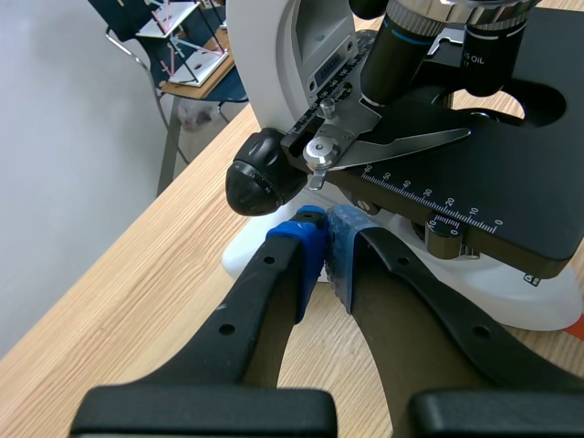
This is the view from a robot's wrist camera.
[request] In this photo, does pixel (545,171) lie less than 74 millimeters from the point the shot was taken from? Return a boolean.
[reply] False
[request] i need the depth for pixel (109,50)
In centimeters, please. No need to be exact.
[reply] Roughly 127 centimeters.
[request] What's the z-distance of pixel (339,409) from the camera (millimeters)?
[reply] Roughly 287 millimeters.
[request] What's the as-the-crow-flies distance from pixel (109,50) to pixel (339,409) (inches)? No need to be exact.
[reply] Roughly 56 inches.
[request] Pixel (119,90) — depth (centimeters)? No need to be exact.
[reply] Roughly 129 centimeters.
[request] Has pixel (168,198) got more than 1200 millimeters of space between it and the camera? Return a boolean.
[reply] False
